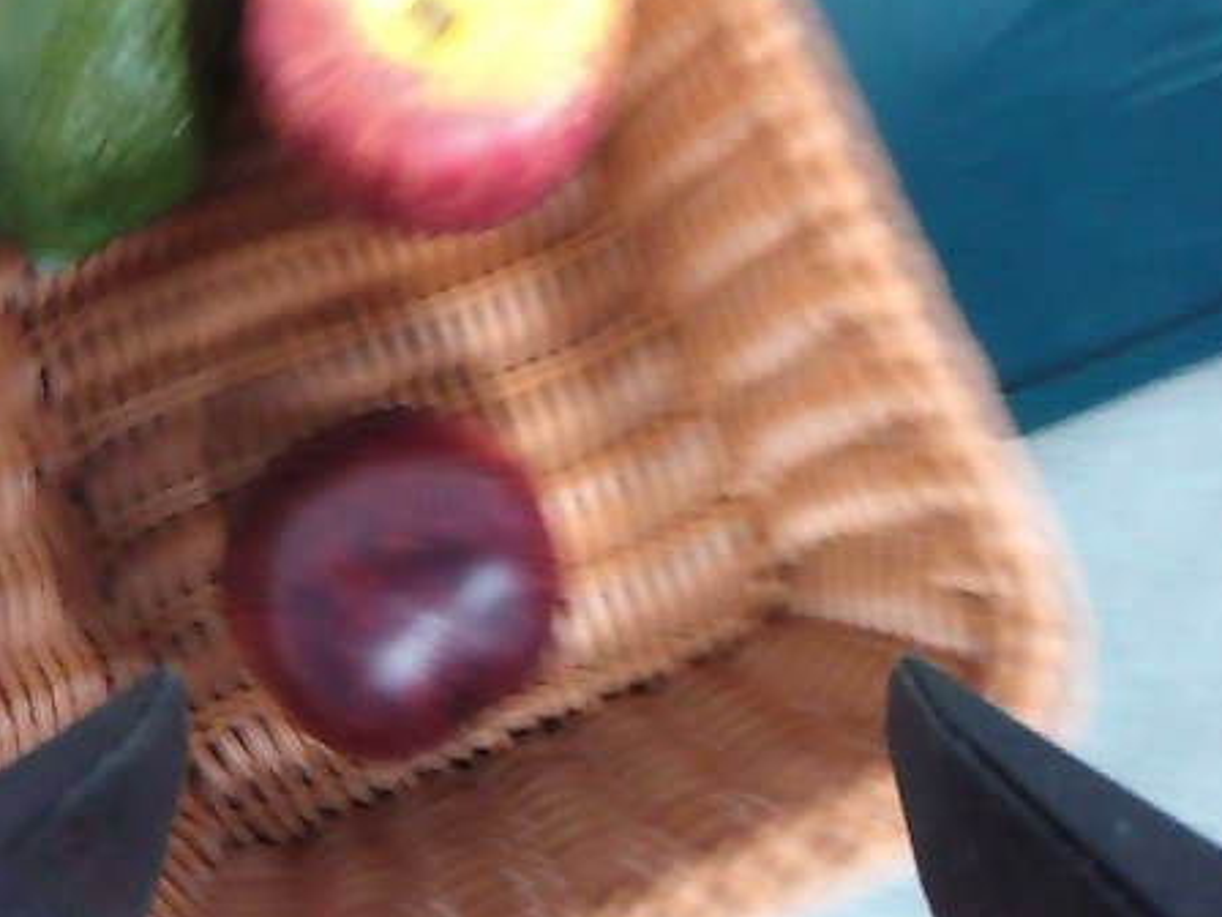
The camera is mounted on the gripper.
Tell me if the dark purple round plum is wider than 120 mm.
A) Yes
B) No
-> B)
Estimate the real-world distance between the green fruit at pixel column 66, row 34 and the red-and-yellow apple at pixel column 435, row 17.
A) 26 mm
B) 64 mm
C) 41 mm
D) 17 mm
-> B)
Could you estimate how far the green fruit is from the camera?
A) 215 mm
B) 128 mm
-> A)
